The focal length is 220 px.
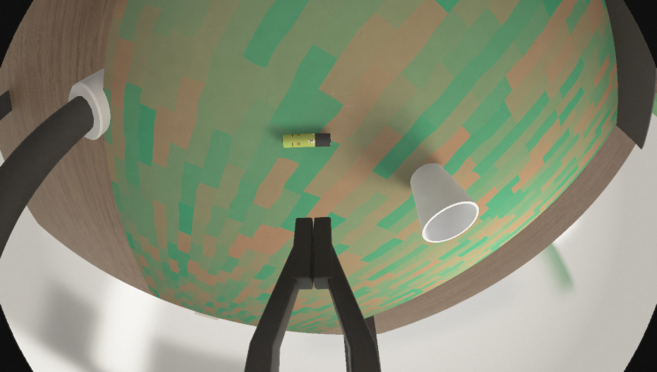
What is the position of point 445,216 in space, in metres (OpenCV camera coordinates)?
(0.158, 0.041, 0.262)

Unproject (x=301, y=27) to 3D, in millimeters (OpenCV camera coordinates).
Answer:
(-23, -139, 154)

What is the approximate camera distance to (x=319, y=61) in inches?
6.98

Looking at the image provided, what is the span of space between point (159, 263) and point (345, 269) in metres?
0.51

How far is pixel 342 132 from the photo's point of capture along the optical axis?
230 millimetres

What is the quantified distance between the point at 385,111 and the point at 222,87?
17.0cm

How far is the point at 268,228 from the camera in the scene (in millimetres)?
338

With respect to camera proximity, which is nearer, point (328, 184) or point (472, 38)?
point (472, 38)

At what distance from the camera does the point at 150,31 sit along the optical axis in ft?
0.41

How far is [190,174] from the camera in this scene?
0.837 feet

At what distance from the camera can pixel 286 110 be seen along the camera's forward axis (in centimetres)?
20.9

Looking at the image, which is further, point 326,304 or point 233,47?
point 326,304

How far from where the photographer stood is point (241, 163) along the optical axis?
250mm

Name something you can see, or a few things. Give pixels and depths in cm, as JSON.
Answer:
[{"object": "cup", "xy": [438, 198], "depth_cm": 21.5}, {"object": "battery", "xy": [306, 140], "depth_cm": 22.0}]

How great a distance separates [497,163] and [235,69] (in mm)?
375

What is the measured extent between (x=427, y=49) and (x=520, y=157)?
25.9 centimetres

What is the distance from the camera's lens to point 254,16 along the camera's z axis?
0.466 ft

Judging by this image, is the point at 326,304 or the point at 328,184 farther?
the point at 326,304
